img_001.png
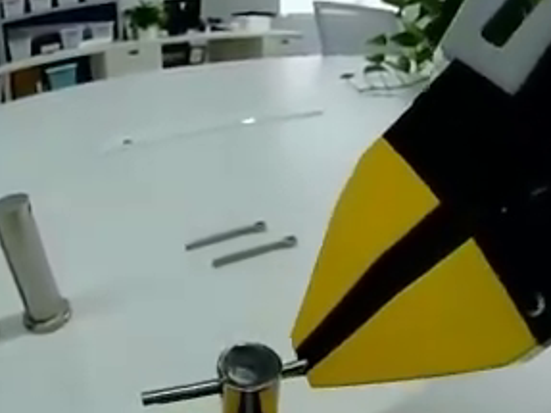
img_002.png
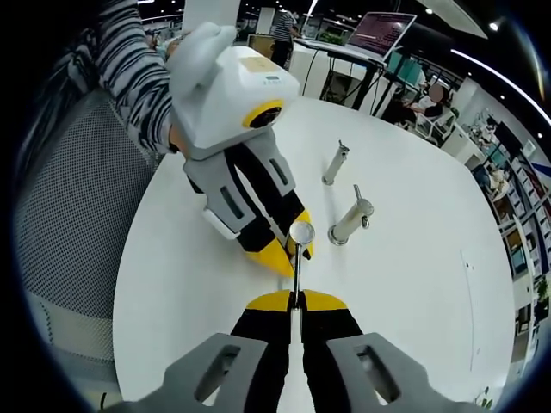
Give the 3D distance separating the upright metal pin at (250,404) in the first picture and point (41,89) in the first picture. 460.4 cm
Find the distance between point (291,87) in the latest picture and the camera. 8.8 cm
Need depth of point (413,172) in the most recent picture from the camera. 34.6 cm
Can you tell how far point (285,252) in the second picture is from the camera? 15.4 cm
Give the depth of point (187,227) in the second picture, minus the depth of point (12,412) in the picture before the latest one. 6.2 cm
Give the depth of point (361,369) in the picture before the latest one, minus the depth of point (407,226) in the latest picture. -17.9 cm
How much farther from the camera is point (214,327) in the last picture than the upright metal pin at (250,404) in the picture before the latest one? 5.3 cm
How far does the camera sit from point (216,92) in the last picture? 7.0 cm
